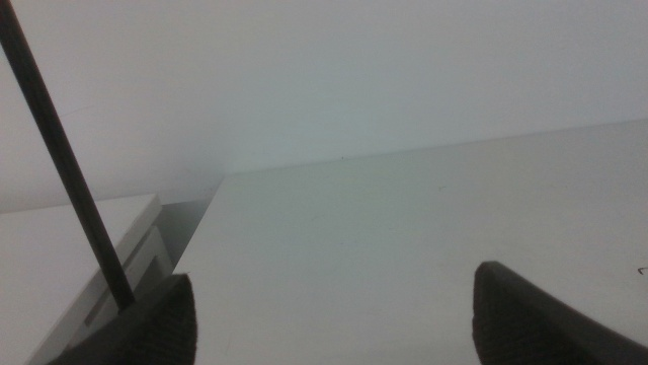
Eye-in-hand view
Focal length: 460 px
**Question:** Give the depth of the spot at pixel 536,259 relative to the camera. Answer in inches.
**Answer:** 15.0 inches

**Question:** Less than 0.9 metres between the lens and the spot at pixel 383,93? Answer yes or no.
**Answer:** yes

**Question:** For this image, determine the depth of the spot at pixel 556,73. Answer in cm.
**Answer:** 57.4 centimetres

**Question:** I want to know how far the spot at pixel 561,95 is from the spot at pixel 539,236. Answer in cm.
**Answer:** 26.4 centimetres

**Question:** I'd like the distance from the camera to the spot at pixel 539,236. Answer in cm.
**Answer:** 40.7 centimetres

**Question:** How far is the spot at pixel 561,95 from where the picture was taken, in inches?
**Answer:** 23.1 inches

